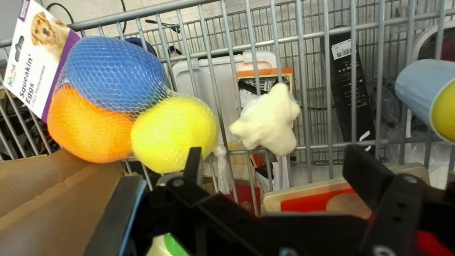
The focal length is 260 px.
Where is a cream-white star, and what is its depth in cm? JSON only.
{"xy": [263, 126], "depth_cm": 21.7}
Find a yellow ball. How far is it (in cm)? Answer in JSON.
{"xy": [176, 126], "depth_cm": 21.5}
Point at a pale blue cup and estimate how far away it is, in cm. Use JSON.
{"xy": [425, 77], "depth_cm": 17.9}
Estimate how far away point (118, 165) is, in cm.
30.3
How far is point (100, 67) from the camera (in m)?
0.198
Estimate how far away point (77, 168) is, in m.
0.264
